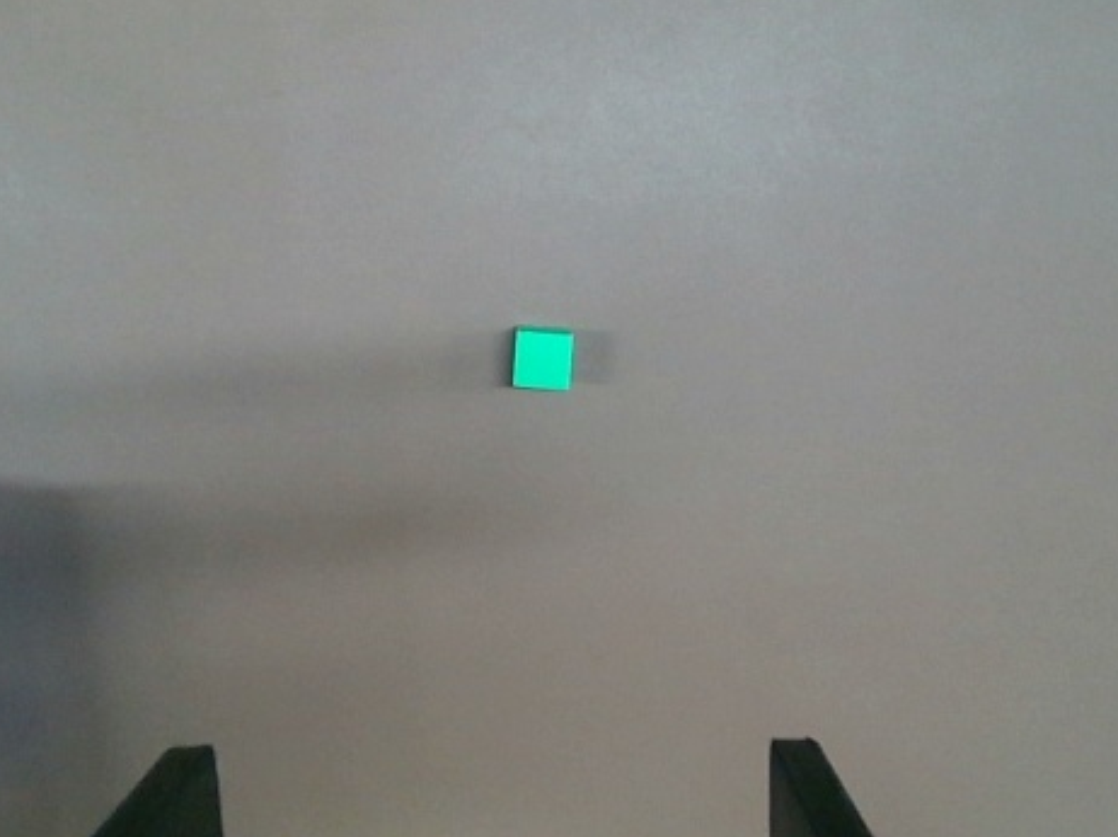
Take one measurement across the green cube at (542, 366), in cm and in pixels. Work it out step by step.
Real size ≈ 3.6 cm
Edge pixels: (541, 387), (544, 329)
Size in the image = √((544 − 541)² + (387 − 329)²) = 58 px
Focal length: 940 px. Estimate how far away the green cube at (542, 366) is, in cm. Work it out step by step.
Distance = focal length × real size ÷ size in the image = 940 × 3.6 ÷ 58 = 58.3 cm
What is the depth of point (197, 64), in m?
0.563
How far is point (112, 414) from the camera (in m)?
0.608
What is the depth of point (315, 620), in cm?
64.2
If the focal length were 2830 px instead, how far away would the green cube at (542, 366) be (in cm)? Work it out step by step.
Distance = focal length × real size ÷ size in the image = 2830 × 3.6 ÷ 58 = 175.7 cm
